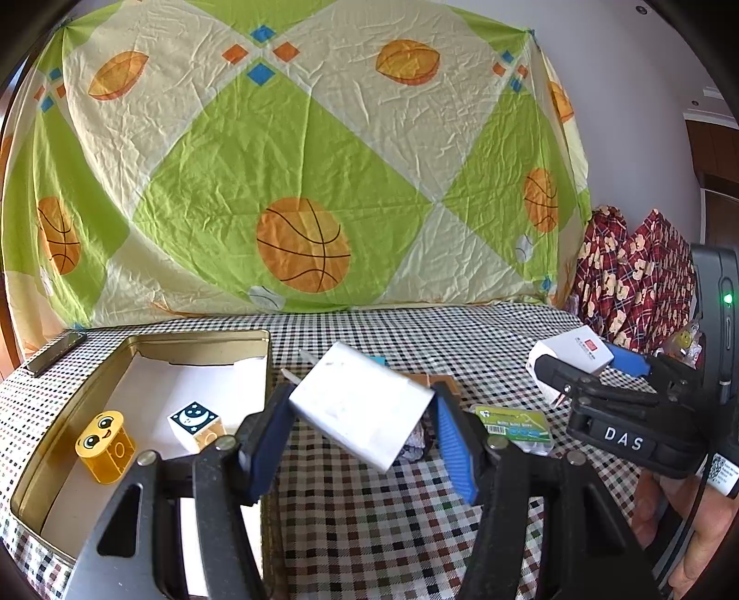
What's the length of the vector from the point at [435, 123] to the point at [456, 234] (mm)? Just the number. 221
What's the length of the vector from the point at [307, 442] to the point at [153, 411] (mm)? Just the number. 162
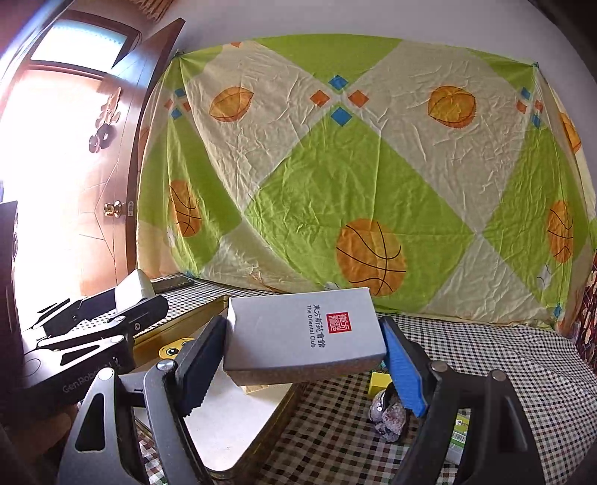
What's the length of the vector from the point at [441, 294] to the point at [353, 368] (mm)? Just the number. 426
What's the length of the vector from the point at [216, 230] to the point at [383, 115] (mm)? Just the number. 492
